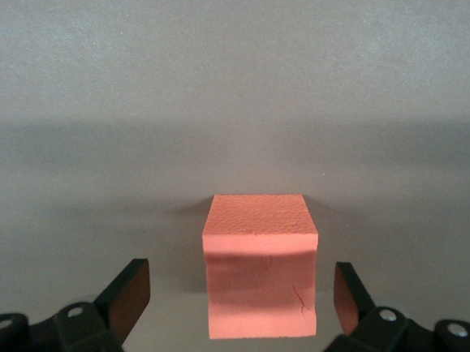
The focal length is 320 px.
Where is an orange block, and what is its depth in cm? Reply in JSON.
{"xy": [258, 238], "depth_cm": 14.9}
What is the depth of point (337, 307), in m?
0.144
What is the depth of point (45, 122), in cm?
19.5
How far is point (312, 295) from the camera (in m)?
0.155
